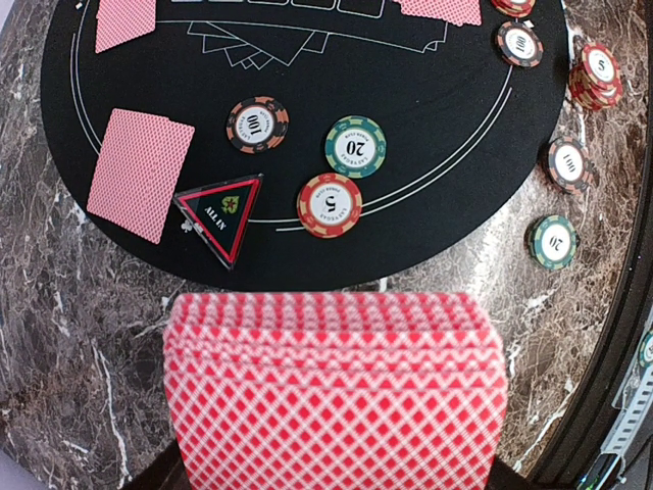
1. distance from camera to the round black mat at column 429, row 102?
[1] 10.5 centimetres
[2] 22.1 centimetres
[2] 22.1 centimetres
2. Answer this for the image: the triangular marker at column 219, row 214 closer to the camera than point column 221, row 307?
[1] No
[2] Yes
[1] No
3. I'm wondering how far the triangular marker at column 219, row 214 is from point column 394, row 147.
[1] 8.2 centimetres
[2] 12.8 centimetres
[2] 12.8 centimetres
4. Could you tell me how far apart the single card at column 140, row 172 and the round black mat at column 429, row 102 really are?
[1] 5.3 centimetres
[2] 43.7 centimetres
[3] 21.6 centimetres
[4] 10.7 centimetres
[3] 21.6 centimetres
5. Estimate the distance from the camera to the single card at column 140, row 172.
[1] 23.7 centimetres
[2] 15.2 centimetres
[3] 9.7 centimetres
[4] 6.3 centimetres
[1] 23.7 centimetres
